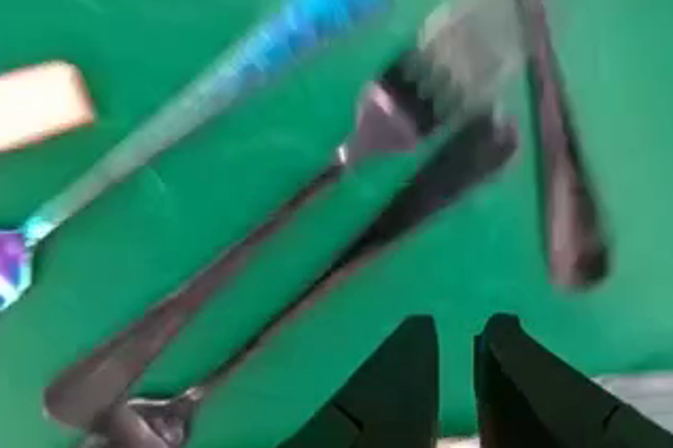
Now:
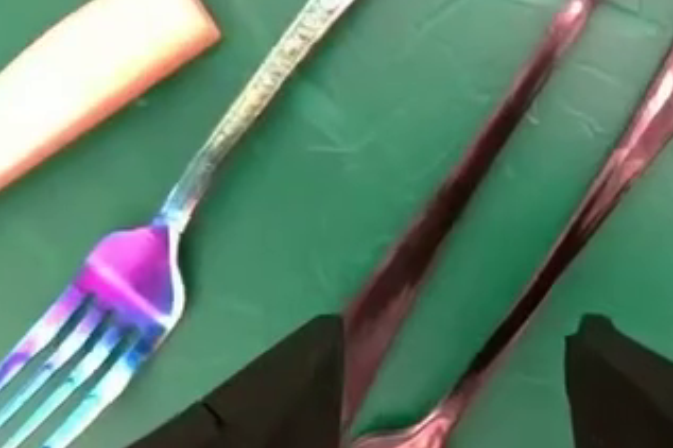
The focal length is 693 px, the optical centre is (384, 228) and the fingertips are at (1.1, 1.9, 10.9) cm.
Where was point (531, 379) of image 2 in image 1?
[251, 381]
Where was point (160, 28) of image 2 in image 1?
[48, 111]
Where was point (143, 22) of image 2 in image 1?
[38, 100]
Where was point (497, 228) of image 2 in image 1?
[250, 292]
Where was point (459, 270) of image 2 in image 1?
[219, 312]
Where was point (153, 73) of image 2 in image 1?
[36, 138]
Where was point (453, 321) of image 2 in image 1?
[213, 338]
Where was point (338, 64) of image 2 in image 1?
[173, 162]
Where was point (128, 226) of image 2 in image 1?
out of view
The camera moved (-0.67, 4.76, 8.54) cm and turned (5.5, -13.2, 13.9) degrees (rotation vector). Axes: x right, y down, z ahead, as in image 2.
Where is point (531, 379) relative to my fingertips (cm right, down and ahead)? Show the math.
Match in image 1: (251, 381)
Lens distortion: small
Without the rotation = (251, 381) rotated by (-5.5, 13.2, -13.9) degrees = (459, 459)
Disparity in y = 459 - 379 = 80 px
Pixels from centre = 459 - 228 = 231 px
Depth = (focal length * move down - pixels from centre * move ahead) / disparity = (693 * 4.76 - 231 * 8.54) / 80 = (3298.68 - 1972.74) / 80 = 1325.94 / 80 = 16.6 cm
Right of the camera = (x - centre x) * depth / focal length = (531 - 384) * 16.6 / 693 = 3.5 cm
Down from the camera = (y - centre y) * depth / focal length = (379 - 228) * 16.6 / 693 = 3.6 cm
From the fingertips = (right, down, depth) - fingertips = (3.5, 3.6, 16.6) - (1.1, 1.9, 10.9) = (2.4, 1.7, 5.7) cm
Between the fingers? no
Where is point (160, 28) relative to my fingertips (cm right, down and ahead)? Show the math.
Match in image 1: (48, 111)
Lens distortion: small
Without the rotation = (48, 111) rotated by (-5.5, 13.2, -13.9) degrees = (220, 243)
Disparity in y = 243 - 28 = 215 px
Pixels from centre = 243 - 228 = 15 px
Depth = (focal length * move down - pixels from centre * move ahead) / disparity = (693 * 4.76 - 15 * 8.54) / 215 = (3298.68 - 128.1) / 215 = 3170.58 / 215 = 14.7 cm
Right of the camera = (x - centre x) * depth / focal length = (160 - 384) * 14.7 / 693 = -4.8 cm
Down from the camera = (y - centre y) * depth / focal length = (28 - 228) * 14.7 / 693 = -4.2 cm
From the fingertips = (right, down, depth) - fingertips = (-4.8, -4.2, 14.7) - (1.1, 1.9, 10.9) = (-5.9, -6.1, 3.8) cm
Between the fingers? no
